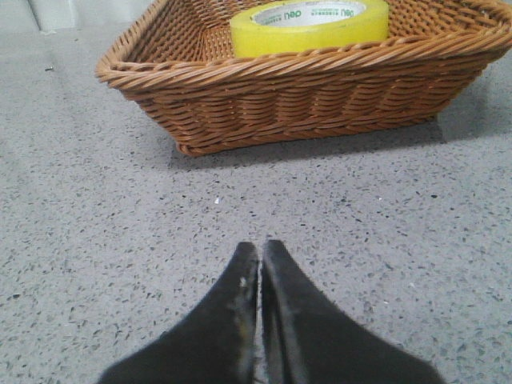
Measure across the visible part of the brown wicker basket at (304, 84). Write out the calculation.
Real size ≈ 20.6 cm
Edge pixels: (99, 78), (475, 78)
Apparent size = 475 - 99 = 376 px
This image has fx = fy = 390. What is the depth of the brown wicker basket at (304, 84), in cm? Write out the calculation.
Depth = focal length × real size / apparent size = 390 × 20.6 / 376 = 21.4 cm
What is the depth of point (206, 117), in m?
0.229
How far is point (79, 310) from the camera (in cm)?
17.0
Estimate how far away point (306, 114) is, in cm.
23.8
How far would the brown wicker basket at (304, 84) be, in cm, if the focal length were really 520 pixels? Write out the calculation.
Depth = focal length × real size / apparent size = 520 × 20.6 / 376 = 28.5 cm
